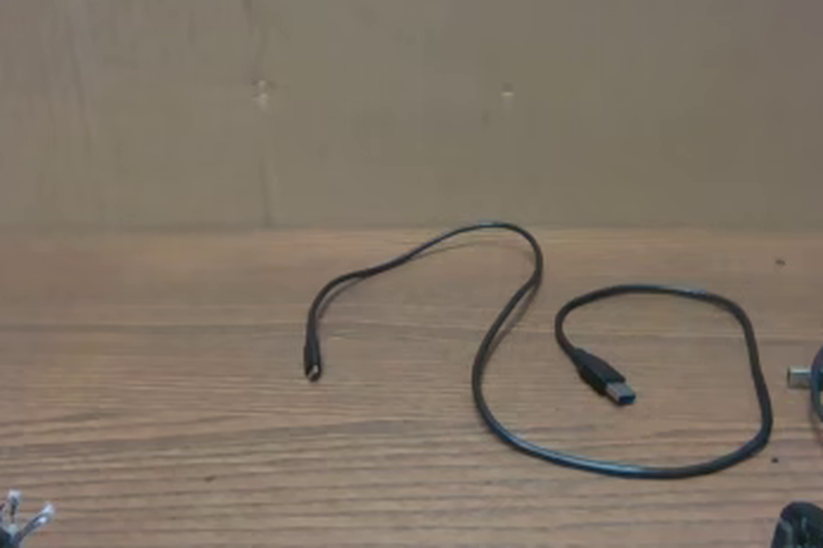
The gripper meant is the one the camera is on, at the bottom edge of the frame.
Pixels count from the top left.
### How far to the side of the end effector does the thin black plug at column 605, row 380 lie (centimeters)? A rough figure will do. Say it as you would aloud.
right: eleven centimetres

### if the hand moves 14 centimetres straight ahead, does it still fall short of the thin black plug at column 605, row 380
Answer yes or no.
yes

